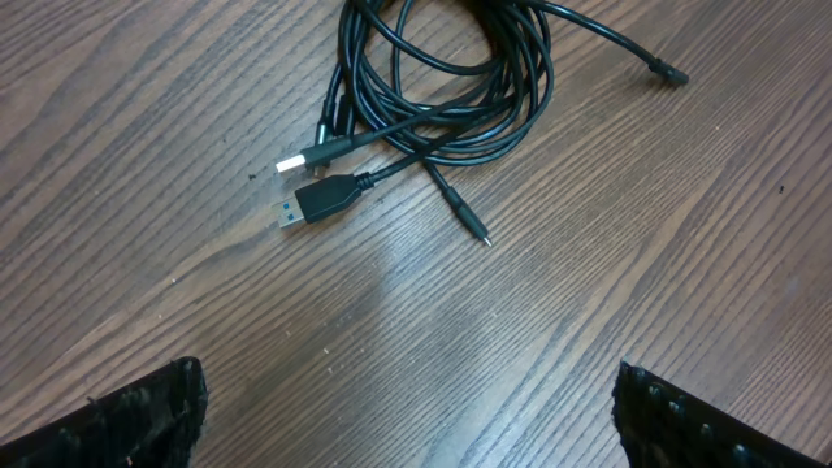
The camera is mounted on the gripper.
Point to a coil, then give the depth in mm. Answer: x=442, y=90, 248 mm
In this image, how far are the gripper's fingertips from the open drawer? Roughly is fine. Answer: I don't see the open drawer anywhere in the frame.
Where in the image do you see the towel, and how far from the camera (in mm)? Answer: I can't find the towel in this picture.
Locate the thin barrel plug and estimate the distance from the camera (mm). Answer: x=480, y=234, 239 mm
